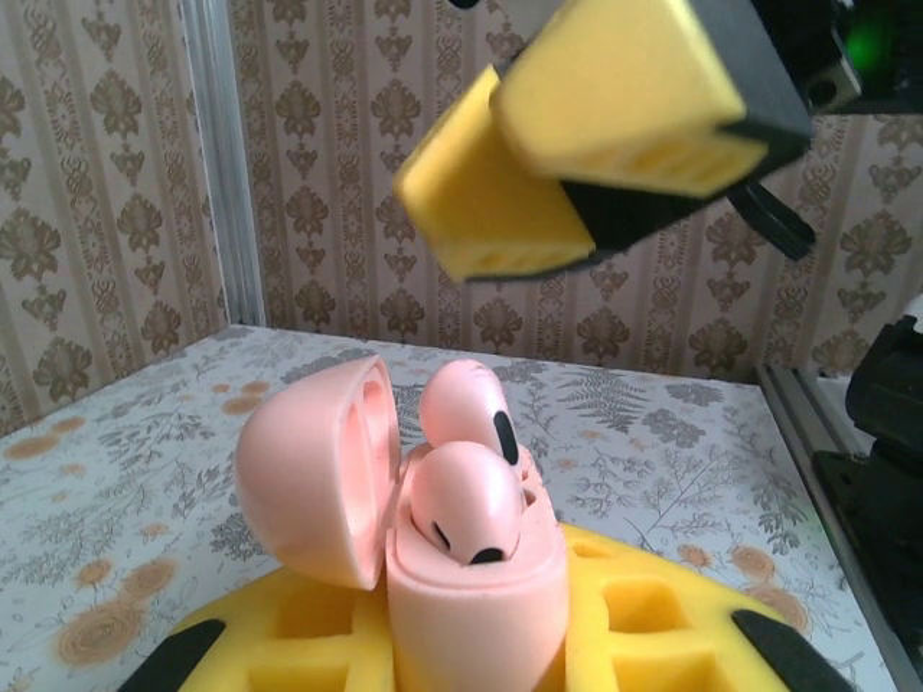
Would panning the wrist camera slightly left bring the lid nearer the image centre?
yes
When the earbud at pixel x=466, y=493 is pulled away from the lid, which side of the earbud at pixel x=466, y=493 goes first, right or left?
right
